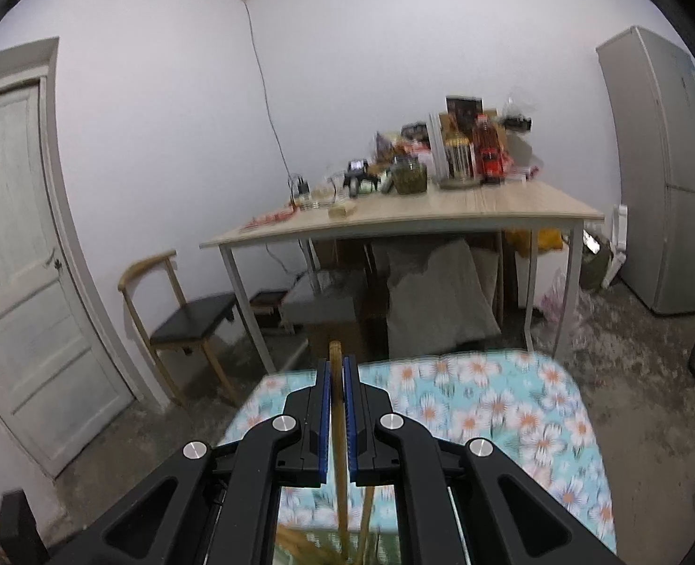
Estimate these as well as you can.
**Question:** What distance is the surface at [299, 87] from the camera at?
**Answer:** roughly 181.8cm

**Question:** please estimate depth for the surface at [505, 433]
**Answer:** roughly 32.0cm

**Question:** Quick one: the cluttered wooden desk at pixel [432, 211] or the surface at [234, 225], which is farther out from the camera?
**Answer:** the surface at [234, 225]

